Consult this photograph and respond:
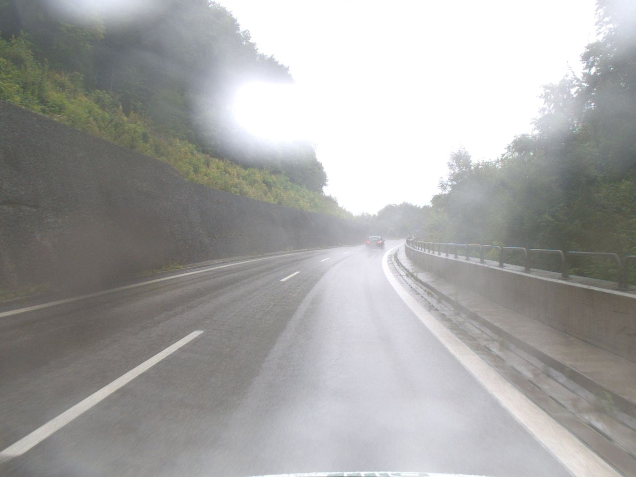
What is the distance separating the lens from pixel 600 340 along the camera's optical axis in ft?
25.9

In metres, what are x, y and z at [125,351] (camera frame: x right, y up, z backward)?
(-2.50, -1.40, -8.49)

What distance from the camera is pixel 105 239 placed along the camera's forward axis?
21.9 m

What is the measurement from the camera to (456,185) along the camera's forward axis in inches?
2079

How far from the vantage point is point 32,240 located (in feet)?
56.5

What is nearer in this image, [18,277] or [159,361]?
[159,361]

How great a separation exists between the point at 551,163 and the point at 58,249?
57.6 feet

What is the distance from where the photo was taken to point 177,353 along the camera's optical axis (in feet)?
27.8

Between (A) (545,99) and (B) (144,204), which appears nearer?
(B) (144,204)

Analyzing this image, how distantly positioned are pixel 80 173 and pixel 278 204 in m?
47.6

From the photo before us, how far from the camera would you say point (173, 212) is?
3137 centimetres

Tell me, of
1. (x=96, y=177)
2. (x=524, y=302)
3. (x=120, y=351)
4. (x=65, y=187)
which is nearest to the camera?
(x=120, y=351)

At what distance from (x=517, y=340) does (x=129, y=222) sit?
19.3 meters

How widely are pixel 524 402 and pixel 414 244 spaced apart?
2969 centimetres

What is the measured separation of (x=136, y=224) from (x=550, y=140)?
16534mm

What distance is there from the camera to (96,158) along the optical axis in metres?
23.8

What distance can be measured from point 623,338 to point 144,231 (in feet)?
71.4

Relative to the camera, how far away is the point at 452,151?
5379 centimetres

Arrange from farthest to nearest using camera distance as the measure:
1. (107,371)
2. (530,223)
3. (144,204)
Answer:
1. (144,204)
2. (530,223)
3. (107,371)

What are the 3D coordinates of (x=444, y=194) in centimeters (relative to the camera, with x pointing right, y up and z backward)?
(1046, 347, -5279)

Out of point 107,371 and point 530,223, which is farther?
point 530,223

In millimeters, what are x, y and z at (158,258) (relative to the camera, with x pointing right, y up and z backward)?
(-6394, -762, -26024)

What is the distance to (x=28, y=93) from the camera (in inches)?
1241
